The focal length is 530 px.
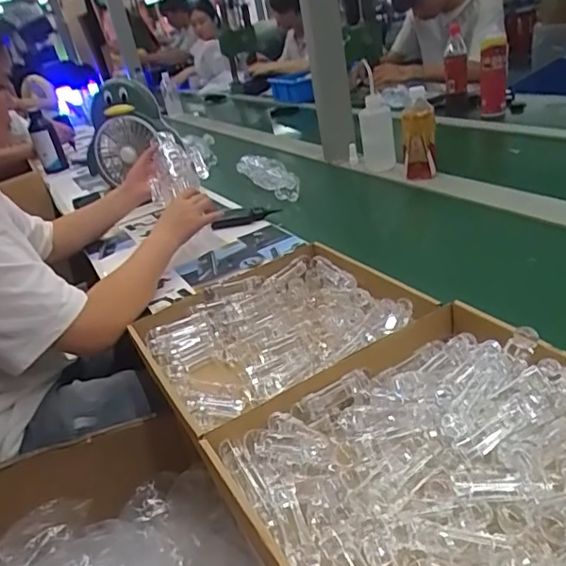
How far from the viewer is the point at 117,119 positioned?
4.458 feet

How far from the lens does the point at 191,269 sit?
3.101ft

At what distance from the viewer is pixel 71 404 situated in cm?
82.0

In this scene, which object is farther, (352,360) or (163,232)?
(163,232)

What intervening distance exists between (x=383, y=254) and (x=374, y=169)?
21.5 centimetres

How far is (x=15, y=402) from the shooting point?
2.689 ft

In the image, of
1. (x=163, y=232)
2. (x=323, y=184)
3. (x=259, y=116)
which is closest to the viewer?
(x=163, y=232)

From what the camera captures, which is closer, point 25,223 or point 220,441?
point 220,441

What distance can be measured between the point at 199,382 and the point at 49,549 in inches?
11.89

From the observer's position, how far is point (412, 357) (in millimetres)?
546

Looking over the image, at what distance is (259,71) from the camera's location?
2.739m

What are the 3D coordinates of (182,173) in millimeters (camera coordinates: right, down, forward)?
(-207, -226, 1093)

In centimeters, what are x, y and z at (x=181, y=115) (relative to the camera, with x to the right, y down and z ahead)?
(-51.7, -85.4, 271.0)

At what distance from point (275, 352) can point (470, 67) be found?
55.47 inches

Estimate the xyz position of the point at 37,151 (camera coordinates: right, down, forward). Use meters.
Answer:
(-0.883, -0.473, 1.909)

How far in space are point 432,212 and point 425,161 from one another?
0.116m

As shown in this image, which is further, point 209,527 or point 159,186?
point 159,186

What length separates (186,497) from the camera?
26.47 inches

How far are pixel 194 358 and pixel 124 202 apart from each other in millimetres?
578

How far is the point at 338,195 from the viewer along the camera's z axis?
118.7cm

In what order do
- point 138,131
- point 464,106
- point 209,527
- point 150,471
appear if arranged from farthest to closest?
1. point 464,106
2. point 138,131
3. point 150,471
4. point 209,527

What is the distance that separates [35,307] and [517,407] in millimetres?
599

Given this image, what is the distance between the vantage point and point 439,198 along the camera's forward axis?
1131 millimetres
